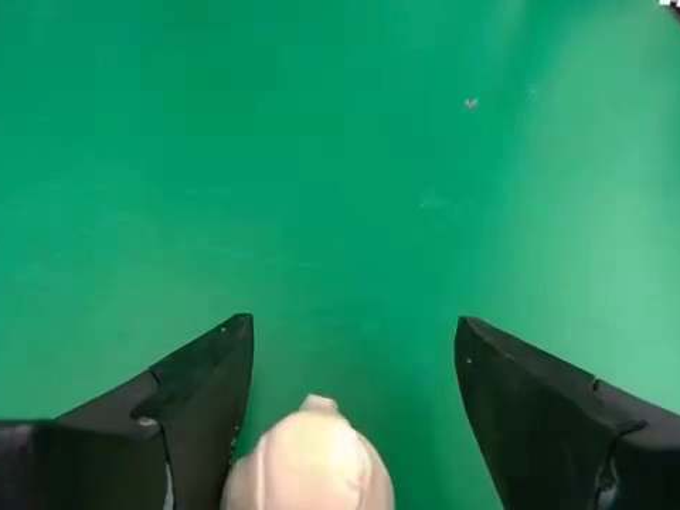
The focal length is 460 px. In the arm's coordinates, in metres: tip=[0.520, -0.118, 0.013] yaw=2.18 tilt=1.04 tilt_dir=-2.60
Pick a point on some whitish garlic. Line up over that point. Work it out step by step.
Whitish garlic: at (306, 461)
Spot straight below the gripper: (332, 374)
Offset right in the image ≈ -0.010 m
Offset up in the image ≈ -0.028 m
Image right, in the arm's axes = (cos(yaw), sin(yaw)) = (cos(2.18), sin(2.18)) = (-0.572, 0.820)
Image up, in the arm's axes = (-sin(yaw), cos(yaw)) = (-0.820, -0.572)
Move = offset right × image right + offset up × image up = -0.010 × (-0.572, 0.820) + (-0.028) × (-0.820, -0.572) = (0.029, 0.008) m
Target = tip + move = (0.520, -0.118) + (0.029, 0.008) = (0.549, -0.110) m
Distance to move = √(0.029² + 0.008²) = 0.030 m
Lined up to begin with (within 0.02 m)? 0.030 ≥ 0.02, so no
